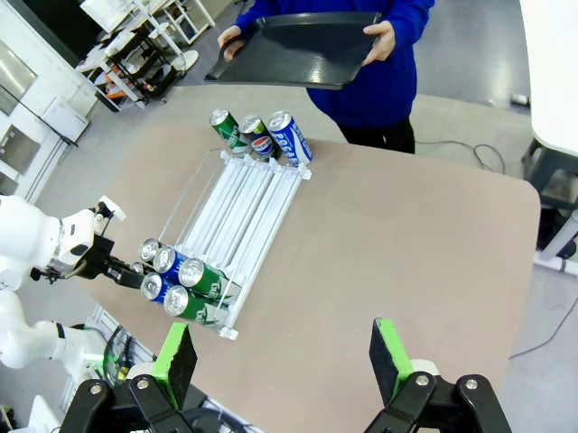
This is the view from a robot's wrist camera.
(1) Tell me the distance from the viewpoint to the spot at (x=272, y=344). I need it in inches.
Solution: 22.5
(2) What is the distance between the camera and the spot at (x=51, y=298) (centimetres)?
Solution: 225.1
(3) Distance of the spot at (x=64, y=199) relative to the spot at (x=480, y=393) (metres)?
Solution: 3.565
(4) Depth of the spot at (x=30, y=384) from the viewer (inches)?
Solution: 78.5
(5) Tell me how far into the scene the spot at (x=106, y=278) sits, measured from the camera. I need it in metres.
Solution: 0.825
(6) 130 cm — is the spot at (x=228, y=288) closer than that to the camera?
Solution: yes
